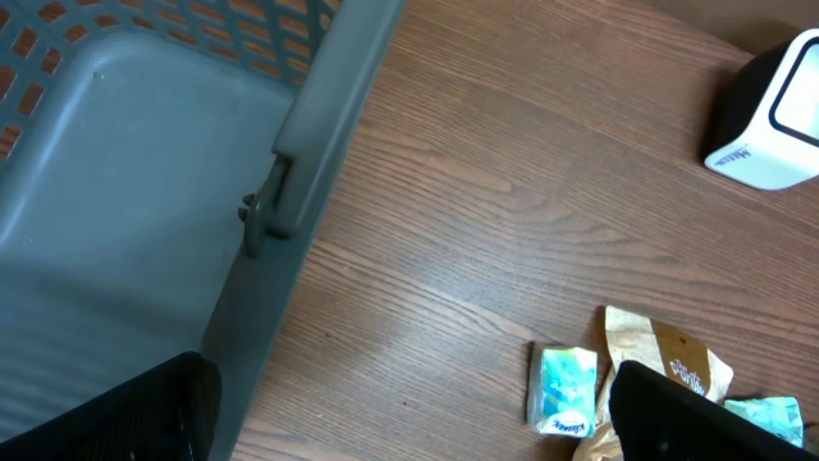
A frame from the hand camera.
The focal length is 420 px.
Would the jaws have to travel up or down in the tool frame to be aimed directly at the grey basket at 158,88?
up
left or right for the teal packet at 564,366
right
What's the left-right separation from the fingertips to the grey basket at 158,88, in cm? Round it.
left 21 cm
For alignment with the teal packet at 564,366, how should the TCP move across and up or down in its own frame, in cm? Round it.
right 13 cm; down 19 cm
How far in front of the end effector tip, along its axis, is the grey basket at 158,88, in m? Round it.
around 0.29 m
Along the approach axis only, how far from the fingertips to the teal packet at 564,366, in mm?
around 197 mm
